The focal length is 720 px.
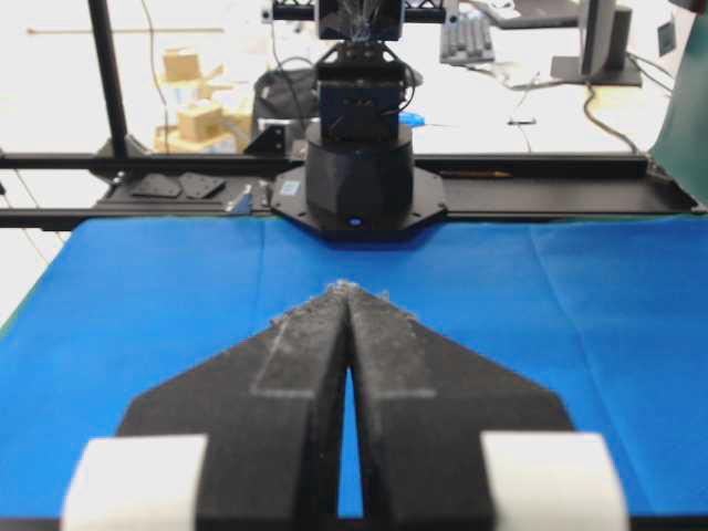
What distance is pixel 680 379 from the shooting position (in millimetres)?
568

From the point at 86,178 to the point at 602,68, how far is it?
3.335ft

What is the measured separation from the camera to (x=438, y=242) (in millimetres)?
756

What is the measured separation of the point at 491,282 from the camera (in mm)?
690

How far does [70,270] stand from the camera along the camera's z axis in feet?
2.31

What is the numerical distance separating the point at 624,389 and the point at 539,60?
111.7 centimetres

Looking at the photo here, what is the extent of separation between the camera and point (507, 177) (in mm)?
923

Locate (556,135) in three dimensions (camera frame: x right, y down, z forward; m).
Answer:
(0.329, -0.225, 1.142)

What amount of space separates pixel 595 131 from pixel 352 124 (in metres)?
0.58

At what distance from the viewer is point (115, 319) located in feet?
2.08

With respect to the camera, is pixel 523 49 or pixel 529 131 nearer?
pixel 529 131

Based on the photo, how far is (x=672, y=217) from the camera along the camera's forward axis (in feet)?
2.63

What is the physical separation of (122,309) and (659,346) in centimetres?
46.8

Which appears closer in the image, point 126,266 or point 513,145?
point 126,266

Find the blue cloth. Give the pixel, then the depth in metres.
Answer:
(575, 300), 0.665 metres

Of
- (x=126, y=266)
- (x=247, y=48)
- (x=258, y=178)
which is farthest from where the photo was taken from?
(x=247, y=48)

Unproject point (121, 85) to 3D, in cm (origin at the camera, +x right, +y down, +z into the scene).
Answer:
(-28.7, -24.0, 90.1)

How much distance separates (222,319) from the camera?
0.63m
